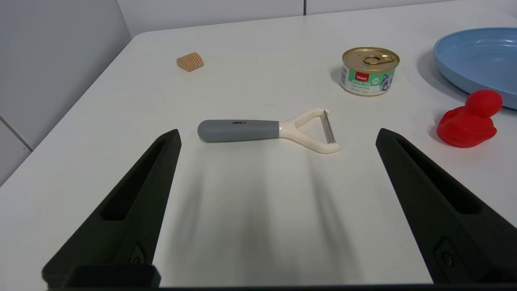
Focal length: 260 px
Before the grasp: does the duck located at (469, 121) fit within a 2 cm grip aperture?
Answer: no
distance from camera to the duck located at (469, 121) (cm)?
Answer: 23.3 cm
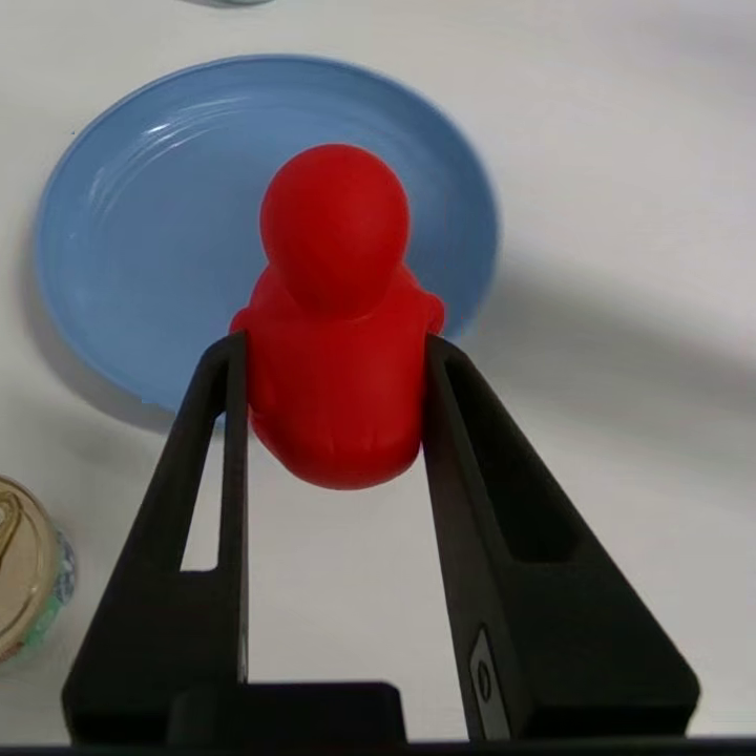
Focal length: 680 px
distance from camera to the plate located at (151, 210) (cm)?
Answer: 32.3 cm
